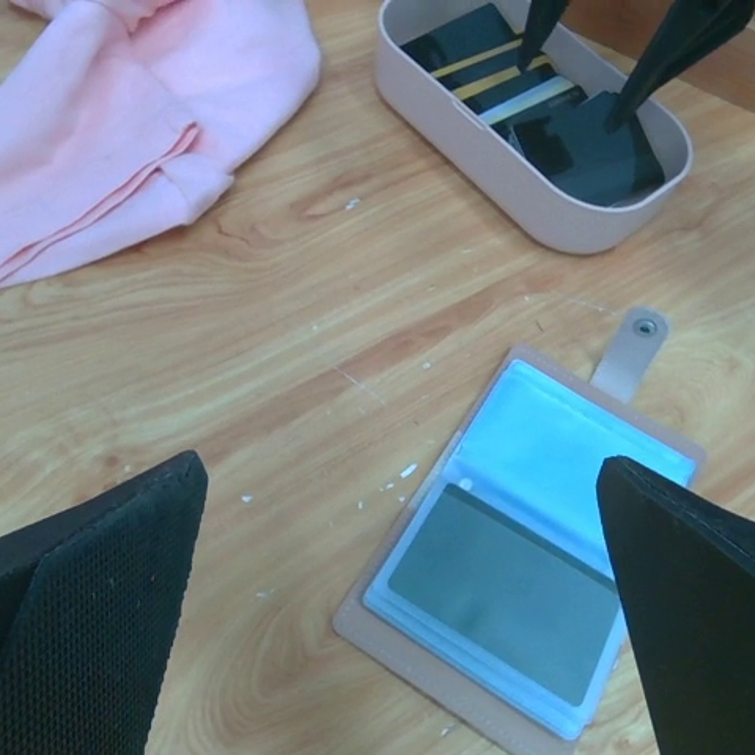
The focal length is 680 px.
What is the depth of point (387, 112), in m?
0.401
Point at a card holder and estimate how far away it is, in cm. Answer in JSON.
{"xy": [478, 606], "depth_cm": 26.6}
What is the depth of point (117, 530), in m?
0.104
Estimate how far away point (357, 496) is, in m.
0.292
